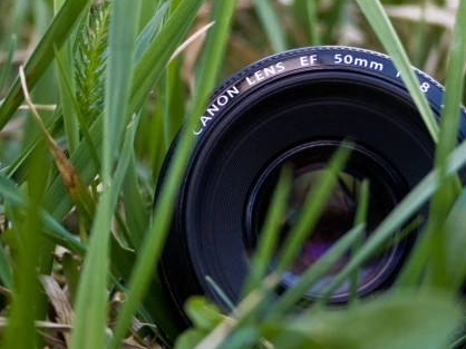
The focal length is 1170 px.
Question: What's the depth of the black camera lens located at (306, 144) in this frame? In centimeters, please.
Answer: 25.1

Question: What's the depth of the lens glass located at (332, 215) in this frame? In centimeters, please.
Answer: 26.1

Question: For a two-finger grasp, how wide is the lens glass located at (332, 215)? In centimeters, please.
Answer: 3.2

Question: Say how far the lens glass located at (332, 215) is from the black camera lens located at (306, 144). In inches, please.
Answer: 0.8

